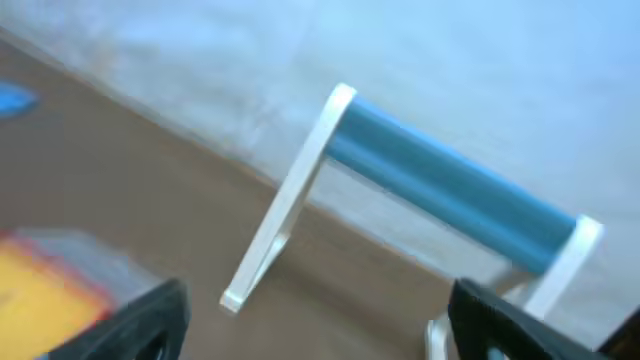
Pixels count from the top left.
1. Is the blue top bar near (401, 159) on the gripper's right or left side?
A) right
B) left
A
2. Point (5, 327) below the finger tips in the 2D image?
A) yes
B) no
A
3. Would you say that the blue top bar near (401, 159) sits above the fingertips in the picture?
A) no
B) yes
B
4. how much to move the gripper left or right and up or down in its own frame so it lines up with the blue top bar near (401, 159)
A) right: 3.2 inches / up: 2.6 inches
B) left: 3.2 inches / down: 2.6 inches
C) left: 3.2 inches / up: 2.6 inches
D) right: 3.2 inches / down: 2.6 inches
D
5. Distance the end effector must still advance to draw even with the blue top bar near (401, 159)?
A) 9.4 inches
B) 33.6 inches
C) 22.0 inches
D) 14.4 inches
A
